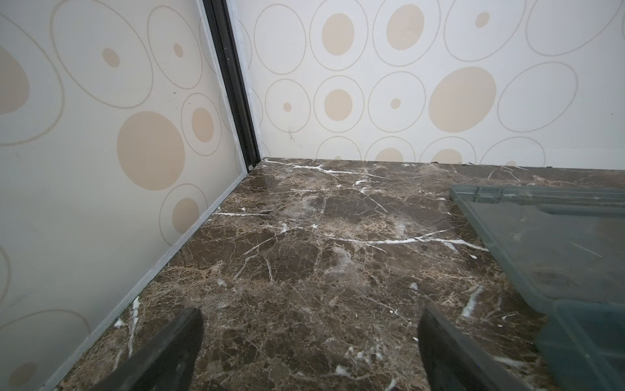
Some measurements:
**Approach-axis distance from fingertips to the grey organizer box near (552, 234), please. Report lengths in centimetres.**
15

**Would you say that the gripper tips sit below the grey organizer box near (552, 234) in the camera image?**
yes

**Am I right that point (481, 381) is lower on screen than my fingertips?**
yes

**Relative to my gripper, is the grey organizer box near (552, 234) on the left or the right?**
right

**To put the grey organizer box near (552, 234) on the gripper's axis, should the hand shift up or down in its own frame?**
down

